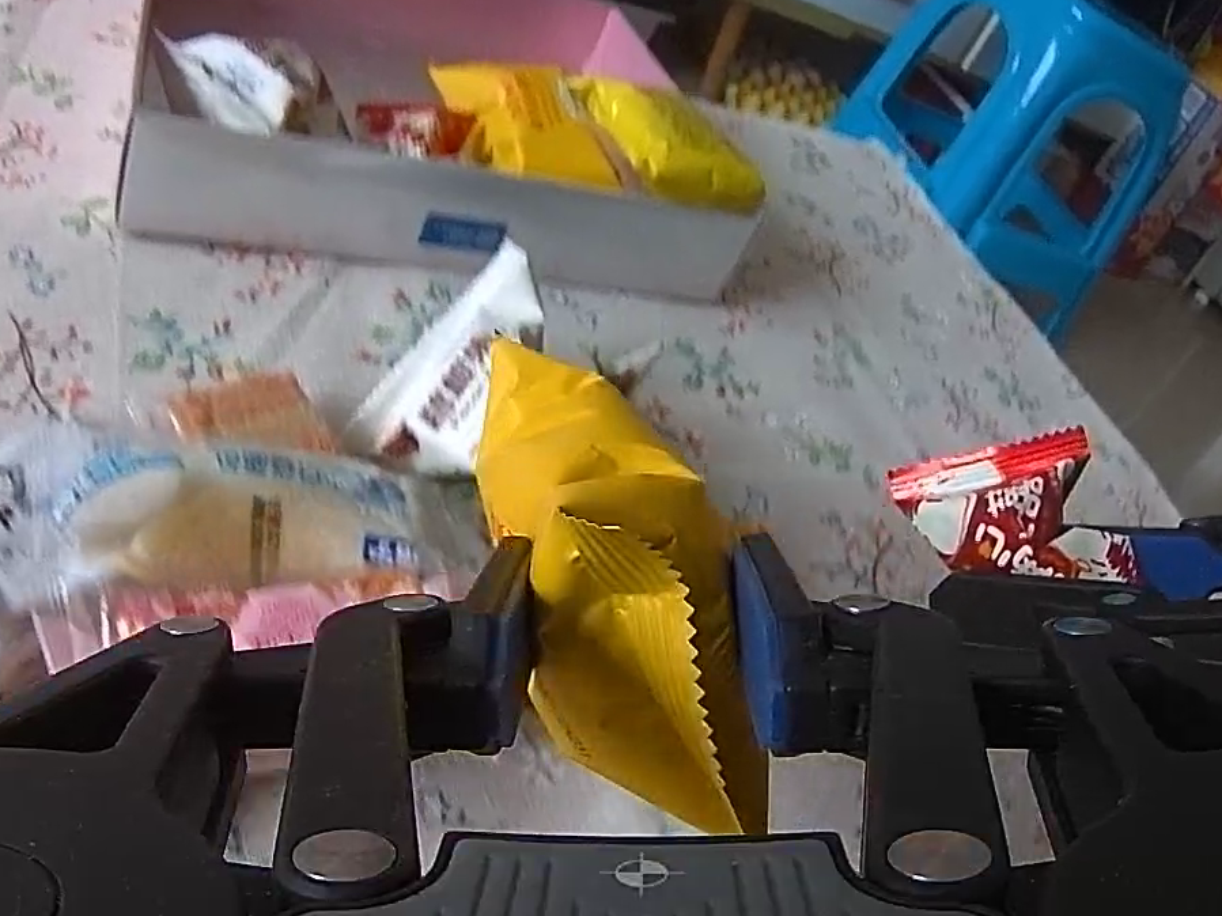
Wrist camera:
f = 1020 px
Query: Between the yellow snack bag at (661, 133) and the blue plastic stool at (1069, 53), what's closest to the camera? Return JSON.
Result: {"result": "yellow snack bag"}
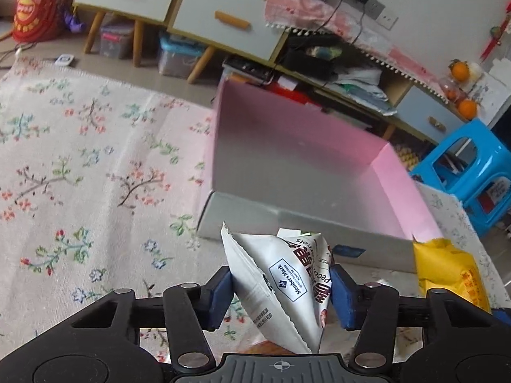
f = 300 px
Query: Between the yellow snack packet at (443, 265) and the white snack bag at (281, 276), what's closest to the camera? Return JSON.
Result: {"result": "white snack bag"}
